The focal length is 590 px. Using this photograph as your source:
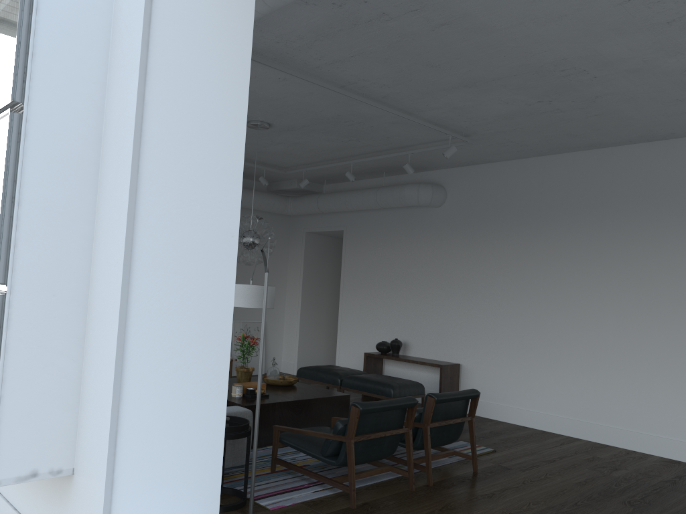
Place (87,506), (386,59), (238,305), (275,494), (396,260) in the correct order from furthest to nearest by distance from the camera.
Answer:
(396,260) > (238,305) > (386,59) > (275,494) > (87,506)

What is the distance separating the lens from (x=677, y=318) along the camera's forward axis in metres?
5.94

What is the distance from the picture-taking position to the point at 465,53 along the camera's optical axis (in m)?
4.31

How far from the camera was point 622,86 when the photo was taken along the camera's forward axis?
4742 mm

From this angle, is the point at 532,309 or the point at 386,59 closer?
the point at 386,59

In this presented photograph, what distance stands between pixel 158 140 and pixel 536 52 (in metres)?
3.35

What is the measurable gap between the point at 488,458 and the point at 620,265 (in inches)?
101

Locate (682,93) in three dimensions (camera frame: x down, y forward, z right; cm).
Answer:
(-133, 482, 275)

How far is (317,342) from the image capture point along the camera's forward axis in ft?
34.1

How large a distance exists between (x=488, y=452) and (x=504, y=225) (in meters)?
2.94

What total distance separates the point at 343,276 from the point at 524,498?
17.8 feet

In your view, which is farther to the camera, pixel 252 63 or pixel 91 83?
pixel 252 63

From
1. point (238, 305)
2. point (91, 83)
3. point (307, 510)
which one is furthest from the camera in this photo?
point (238, 305)

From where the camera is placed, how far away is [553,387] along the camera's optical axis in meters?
6.80

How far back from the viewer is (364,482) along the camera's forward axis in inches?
178

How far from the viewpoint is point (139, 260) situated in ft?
5.41

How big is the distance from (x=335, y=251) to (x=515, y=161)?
416 cm

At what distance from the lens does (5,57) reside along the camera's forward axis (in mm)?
13530

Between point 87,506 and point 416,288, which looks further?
point 416,288

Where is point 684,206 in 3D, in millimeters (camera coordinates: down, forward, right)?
(-508, 5972, 3438)

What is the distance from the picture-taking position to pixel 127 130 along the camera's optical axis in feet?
8.37

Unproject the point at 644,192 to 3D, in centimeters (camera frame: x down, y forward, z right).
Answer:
(-68, 627, 318)

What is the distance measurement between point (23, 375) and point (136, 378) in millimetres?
1177
